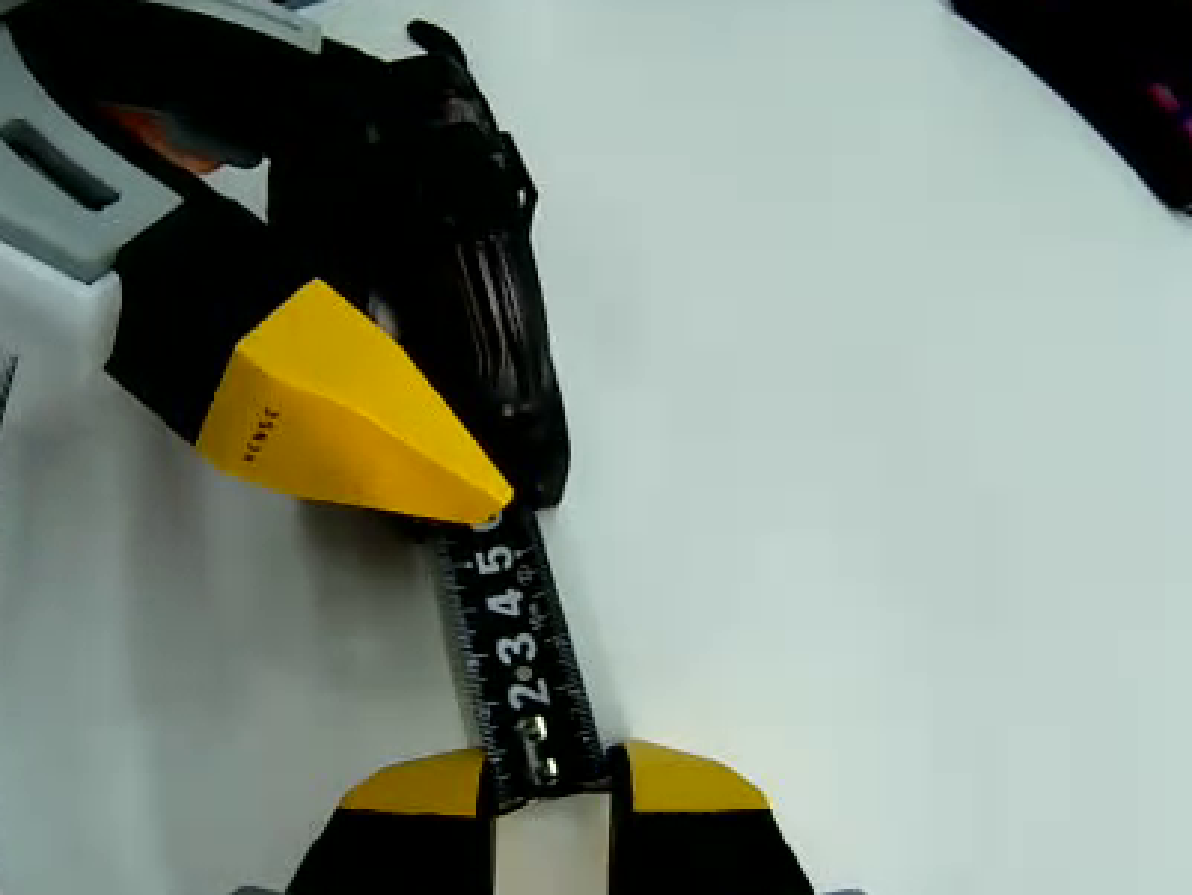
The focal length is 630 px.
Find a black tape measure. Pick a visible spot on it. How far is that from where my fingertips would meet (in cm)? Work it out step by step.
Where the fingertips would meet: pixel (573, 725), depth ≈ 12.5 cm
Black tape measure: pixel (518, 667), depth ≈ 11.4 cm
Forward = object depth - fingertip depth = 11.4 - 12.5 = -1.1 cm
Right of the fingertips ≈ -1.1 cm
Down from the fingertips ≈ -1.8 cm
Total distance = sqrt(forward^2 + right^2 + down^2) = sqrt((-1.1)^2 + (-1.1)^2 + (-1.8)^2) = 2.4 cm
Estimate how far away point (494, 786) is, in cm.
9.9
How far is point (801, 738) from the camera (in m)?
0.127
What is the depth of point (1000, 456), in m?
0.154
